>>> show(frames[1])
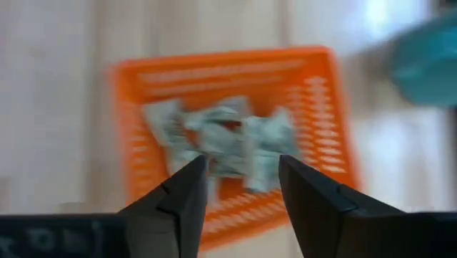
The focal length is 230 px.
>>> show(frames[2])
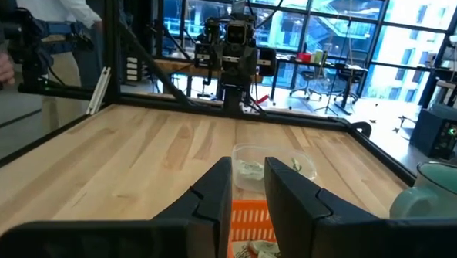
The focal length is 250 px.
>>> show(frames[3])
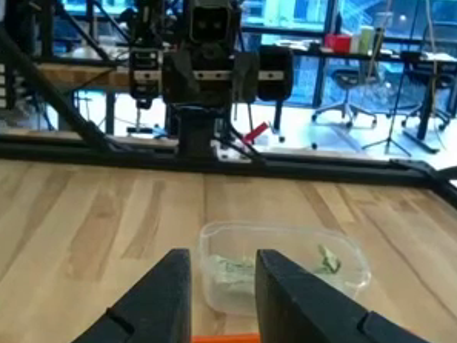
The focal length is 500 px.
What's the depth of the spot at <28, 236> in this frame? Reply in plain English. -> The spot at <28, 236> lies at roughly 512 millimetres from the camera.
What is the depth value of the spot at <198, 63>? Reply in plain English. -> Along the camera's viewing axis, the spot at <198, 63> is 567 millimetres out.
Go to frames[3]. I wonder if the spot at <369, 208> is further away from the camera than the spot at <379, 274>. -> Yes.
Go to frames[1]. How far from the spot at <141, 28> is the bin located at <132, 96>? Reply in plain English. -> The segment joining the bin located at <132, 96> and the spot at <141, 28> has a length of 73 millimetres.
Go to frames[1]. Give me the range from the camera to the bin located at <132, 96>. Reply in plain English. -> The bin located at <132, 96> lies at roughly 149 millimetres from the camera.
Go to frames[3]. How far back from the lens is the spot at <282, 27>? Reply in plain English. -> The distance from the camera to the spot at <282, 27> is 4034 millimetres.
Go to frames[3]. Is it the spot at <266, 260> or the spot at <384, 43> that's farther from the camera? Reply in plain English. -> Of the spot at <266, 260> and the spot at <384, 43>, the camera is farther from the spot at <384, 43>.
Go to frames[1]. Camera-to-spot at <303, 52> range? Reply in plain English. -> The spot at <303, 52> is at a depth of 163 millimetres.
